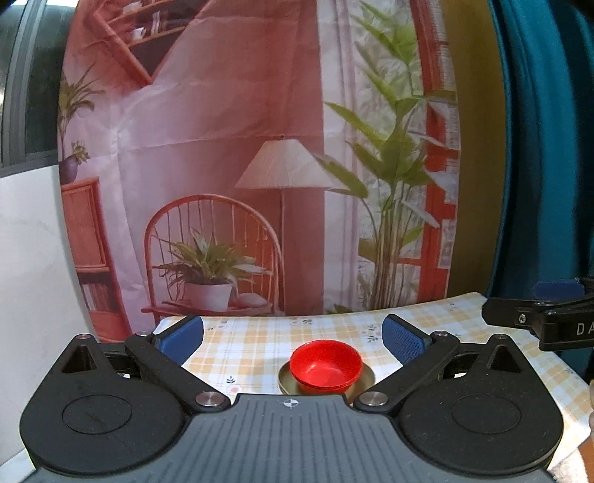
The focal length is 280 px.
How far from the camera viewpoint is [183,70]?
1.780 feet

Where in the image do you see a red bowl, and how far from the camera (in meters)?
(326, 366), 0.454 meters

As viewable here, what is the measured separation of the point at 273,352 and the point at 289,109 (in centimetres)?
52.4

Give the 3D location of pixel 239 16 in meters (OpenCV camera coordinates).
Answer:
(-0.129, -0.566, 0.494)

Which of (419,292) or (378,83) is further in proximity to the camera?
(419,292)

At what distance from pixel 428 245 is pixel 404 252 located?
0.229 feet

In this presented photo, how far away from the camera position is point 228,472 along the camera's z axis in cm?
3.7

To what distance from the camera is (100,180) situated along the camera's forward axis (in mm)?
637

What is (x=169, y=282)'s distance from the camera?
2.408ft

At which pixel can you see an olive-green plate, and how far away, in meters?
(366,379), 0.413 meters

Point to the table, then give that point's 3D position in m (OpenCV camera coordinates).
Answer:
(256, 346), at (-0.075, 0.200, 0.556)

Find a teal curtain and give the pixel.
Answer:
(546, 149)

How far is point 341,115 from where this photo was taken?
57.6 centimetres

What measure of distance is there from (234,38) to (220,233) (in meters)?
0.491

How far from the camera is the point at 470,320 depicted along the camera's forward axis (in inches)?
22.00

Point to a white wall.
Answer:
(30, 260)

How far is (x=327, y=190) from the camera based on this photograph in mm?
636

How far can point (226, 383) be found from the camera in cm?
45.1

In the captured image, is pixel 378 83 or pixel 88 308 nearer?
pixel 378 83

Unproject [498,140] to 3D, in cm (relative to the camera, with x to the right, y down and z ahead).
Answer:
(57.8, -30.7, 58.1)

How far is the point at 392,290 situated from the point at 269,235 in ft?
1.162
